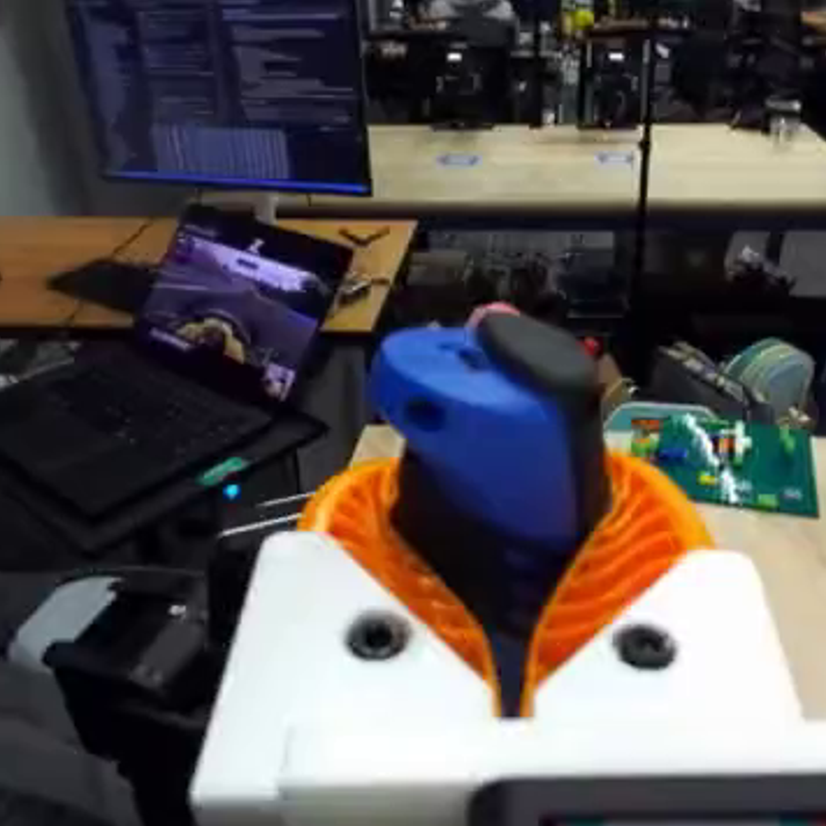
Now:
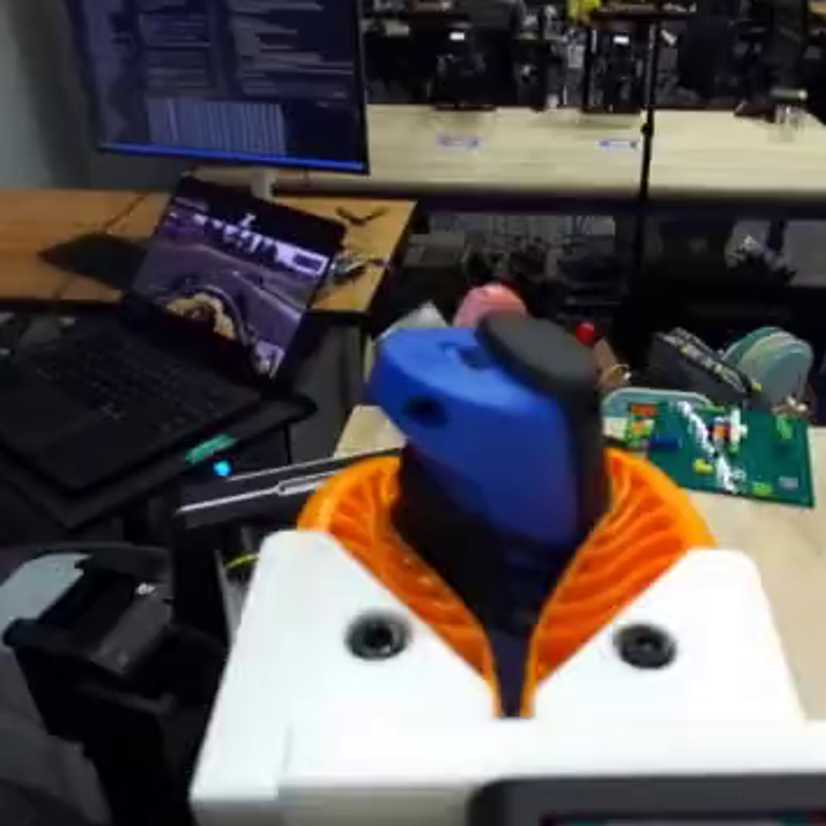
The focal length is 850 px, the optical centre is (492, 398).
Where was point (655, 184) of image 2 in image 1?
[653, 198]
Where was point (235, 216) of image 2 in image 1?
[244, 242]
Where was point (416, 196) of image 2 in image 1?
[417, 215]
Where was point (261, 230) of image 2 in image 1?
[268, 254]
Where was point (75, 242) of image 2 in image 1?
[83, 269]
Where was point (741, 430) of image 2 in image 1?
[745, 442]
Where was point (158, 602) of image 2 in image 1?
[191, 621]
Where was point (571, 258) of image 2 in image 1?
[572, 273]
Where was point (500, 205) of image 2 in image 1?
[500, 222]
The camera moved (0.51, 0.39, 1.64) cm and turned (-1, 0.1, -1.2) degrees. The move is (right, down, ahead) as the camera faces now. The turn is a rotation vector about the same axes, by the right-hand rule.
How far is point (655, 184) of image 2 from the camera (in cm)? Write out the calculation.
Same point in image 1: (653, 198)
Lens distortion: small
Corrected for the turn = (653, 198) rotated by (1, -0.1, 1.2) degrees = (656, 186)
Shift in y = 186 − 184 = 2 px, too small to triangulate
Depth by eye ≈ 226.1 cm
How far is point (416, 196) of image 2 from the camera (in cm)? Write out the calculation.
Same point in image 1: (417, 215)
Lens distortion: small
Corrected for the turn = (417, 215) rotated by (1, -0.1, 1.2) degrees = (419, 198)
Shift in x = 419 − 416 = 3 px, too small to triangulate
Depth by eye ≈ 232.0 cm
